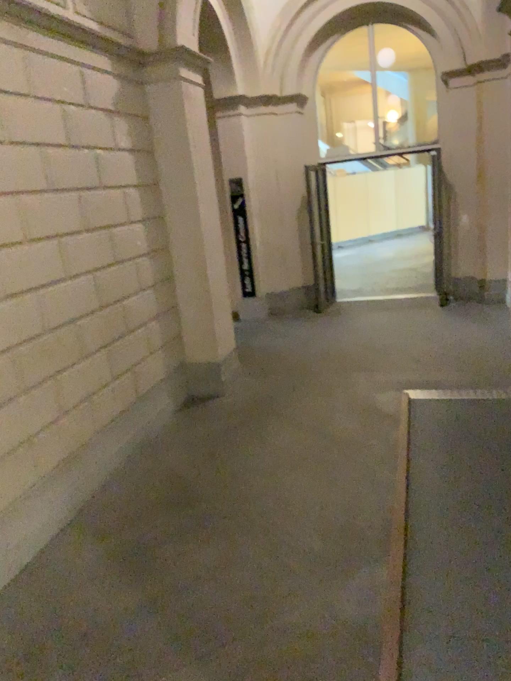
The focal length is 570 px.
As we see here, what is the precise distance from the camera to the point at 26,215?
3375mm

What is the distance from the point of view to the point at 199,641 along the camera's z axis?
8.28 ft

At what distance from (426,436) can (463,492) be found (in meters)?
0.86

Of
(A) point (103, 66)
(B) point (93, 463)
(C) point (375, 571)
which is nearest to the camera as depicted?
(C) point (375, 571)

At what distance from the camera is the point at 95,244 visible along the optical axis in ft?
13.6

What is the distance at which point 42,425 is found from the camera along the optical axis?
347 centimetres

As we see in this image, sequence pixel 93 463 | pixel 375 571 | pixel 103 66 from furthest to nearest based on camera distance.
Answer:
pixel 103 66
pixel 93 463
pixel 375 571

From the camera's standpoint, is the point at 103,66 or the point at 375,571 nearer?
the point at 375,571

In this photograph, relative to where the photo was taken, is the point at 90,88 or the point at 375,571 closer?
the point at 375,571

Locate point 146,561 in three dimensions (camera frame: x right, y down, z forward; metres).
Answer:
(-0.59, 1.24, 3.10)

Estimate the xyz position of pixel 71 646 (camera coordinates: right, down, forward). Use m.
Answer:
(-0.83, 1.42, 2.59)

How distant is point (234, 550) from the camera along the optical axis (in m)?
3.11

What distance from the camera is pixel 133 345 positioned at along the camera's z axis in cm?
472

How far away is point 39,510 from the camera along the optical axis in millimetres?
3404

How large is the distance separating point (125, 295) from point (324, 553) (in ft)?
8.47

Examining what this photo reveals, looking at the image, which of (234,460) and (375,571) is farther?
(234,460)

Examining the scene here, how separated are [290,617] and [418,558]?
0.64 metres

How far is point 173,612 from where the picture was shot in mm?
2715

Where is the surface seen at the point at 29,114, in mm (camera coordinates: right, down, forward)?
(-1349, -1311, 3420)

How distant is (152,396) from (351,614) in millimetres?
2856

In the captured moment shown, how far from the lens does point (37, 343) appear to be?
11.3 feet

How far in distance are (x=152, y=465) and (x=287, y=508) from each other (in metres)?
1.19

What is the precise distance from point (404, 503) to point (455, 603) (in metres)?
0.78
